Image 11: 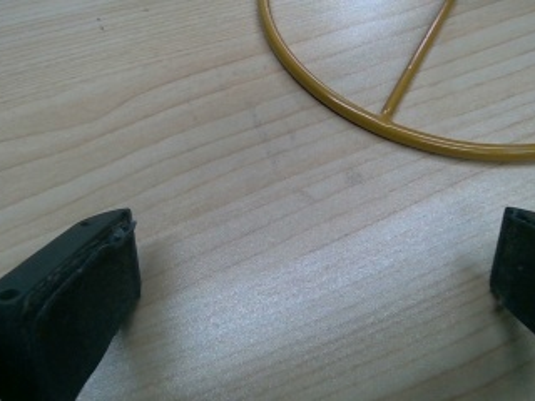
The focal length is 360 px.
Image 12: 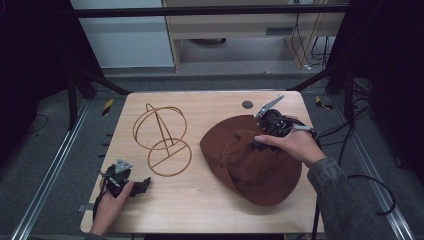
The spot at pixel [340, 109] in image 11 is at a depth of 12.5 centimetres.
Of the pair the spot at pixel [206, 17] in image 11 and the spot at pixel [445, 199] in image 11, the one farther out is the spot at pixel [206, 17] in image 11.
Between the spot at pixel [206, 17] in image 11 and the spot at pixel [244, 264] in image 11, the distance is 10.6 centimetres.
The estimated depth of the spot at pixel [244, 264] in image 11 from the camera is 10.7 centimetres.
